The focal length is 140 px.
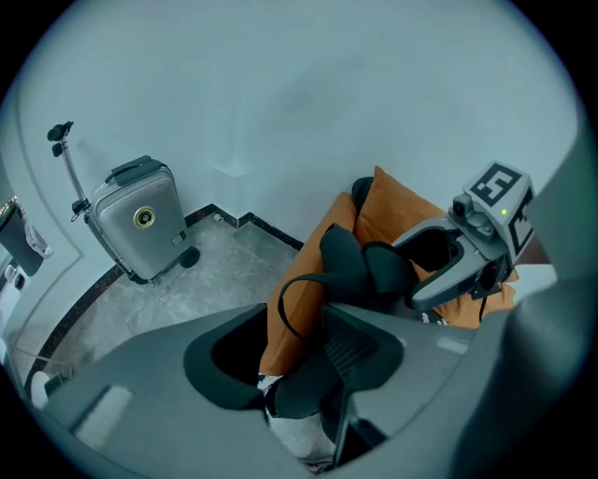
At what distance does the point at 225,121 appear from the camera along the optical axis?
696mm

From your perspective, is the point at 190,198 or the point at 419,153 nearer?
the point at 419,153

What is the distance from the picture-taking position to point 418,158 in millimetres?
443

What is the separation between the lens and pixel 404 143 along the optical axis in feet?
1.45

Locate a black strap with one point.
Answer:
(305, 393)

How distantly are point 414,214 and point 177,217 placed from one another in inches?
37.77

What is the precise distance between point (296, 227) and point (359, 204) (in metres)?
0.52

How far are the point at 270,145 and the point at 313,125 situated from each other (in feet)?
0.90

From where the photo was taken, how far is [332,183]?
2.290 ft

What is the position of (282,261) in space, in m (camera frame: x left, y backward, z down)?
(0.113, -1.032, 0.179)

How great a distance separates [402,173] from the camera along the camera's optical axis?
1.678 feet

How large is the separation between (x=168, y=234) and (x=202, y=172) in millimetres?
552

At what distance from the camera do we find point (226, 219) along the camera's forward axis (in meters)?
1.11

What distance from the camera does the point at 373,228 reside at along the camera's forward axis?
459 mm

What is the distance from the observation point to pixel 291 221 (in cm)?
97.3

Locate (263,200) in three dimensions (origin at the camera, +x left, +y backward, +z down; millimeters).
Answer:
(243, -981, -264)

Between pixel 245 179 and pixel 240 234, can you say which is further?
pixel 240 234
